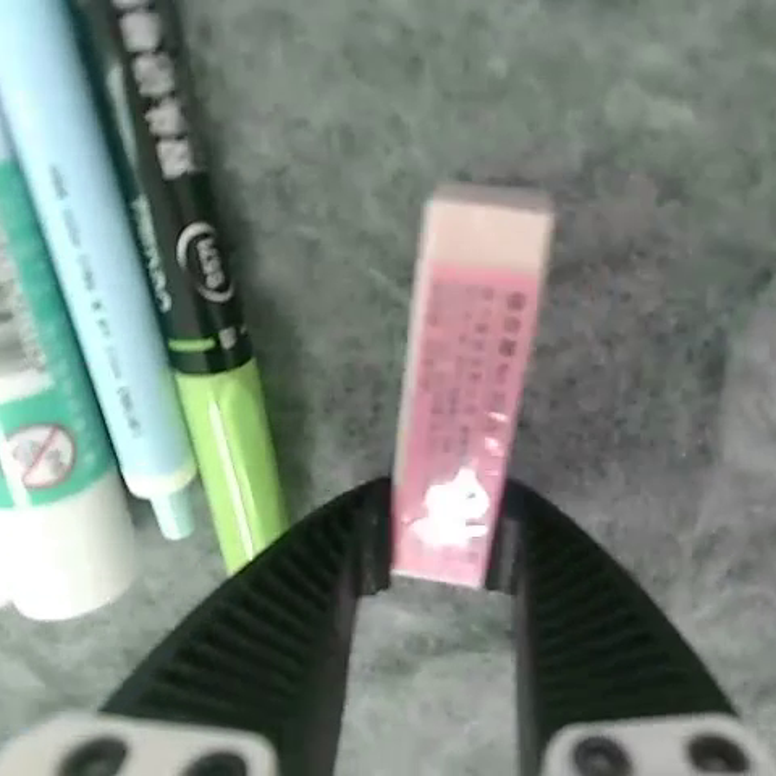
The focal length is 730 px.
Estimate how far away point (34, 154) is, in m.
0.100
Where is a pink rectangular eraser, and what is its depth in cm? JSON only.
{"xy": [476, 358], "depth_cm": 10.6}
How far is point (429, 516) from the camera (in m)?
0.118
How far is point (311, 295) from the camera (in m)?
0.113
